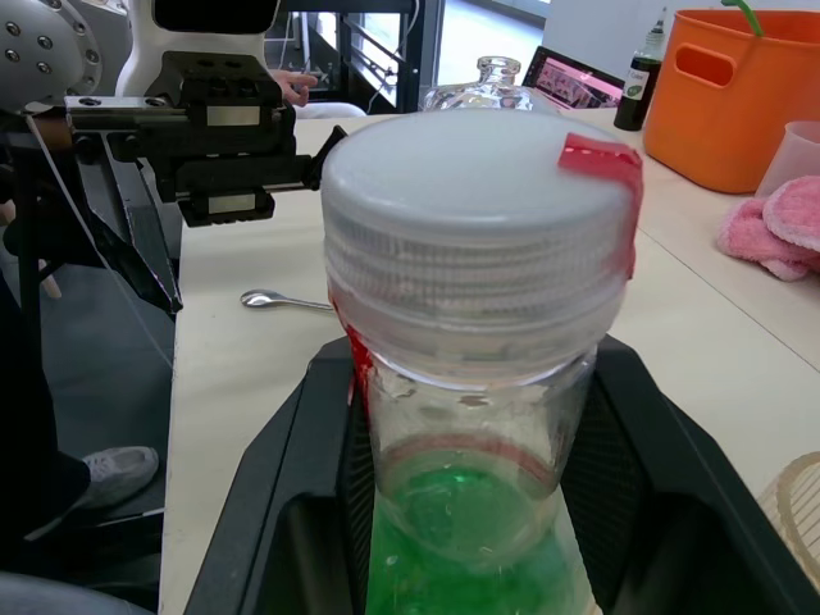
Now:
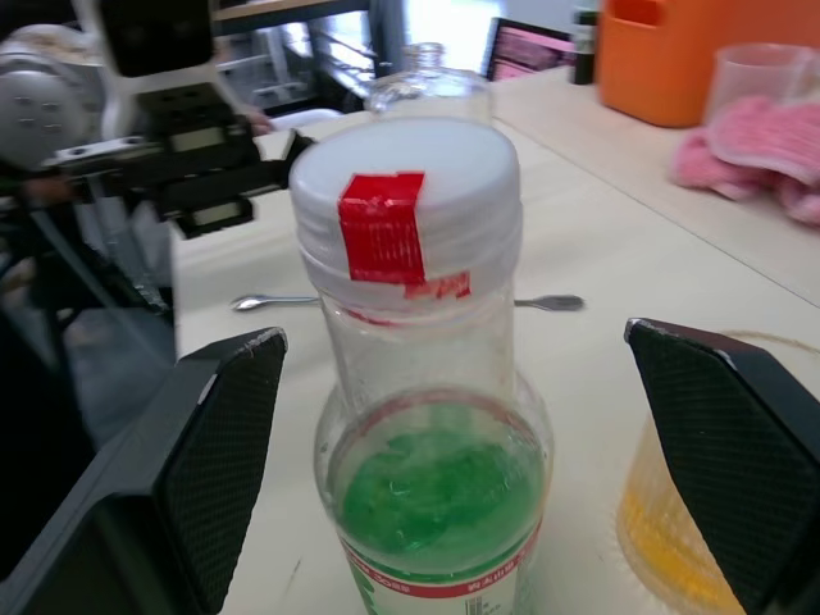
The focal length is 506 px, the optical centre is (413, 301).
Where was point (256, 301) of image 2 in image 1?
[267, 299]
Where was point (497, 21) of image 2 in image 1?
[542, 50]
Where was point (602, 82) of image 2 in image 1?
[651, 132]
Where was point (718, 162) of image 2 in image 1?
[772, 237]
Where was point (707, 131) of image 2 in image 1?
[765, 203]
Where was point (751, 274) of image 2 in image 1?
[802, 365]
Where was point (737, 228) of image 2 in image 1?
[786, 312]
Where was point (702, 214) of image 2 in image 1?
[749, 289]
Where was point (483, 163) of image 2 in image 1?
moved
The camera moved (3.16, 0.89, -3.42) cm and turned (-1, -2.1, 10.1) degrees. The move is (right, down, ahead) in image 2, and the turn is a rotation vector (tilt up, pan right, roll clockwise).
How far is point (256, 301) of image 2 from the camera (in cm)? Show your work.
In image 1: (267, 299)
Lens distortion: small
Corrected for the turn = (267, 299) rotated by (1, 2.1, -10.1) degrees = (288, 314)
Parallax in x = 288 - 256 = 32 px
Pixels from centre = 288 - 413 = -125 px
Depth = (focal length · move right - pixels from centre · move ahead) / parallax = (506 · 3.16 - (-125) · (-3.42)) / 32 = (1598.96 - 427.5) / 32 = 1171.46 / 32 = 36.6 cm
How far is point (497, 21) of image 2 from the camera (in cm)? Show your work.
In image 1: (542, 50)
Lens distortion: small
Corrected for the turn = (542, 50) rotated by (1, 2.1, -10.1) degrees = (515, 16)
Parallax in x = 515 - 497 = 18 px
Pixels from centre = 515 - 413 = 102 px
Depth = (focal length · move right - pixels from centre · move ahead) / parallax = (506 · 3.16 - 102 · (-3.42)) / 18 = (1598.96 - (-348.84)) / 18 = 1947.8 / 18 = 108.2 cm
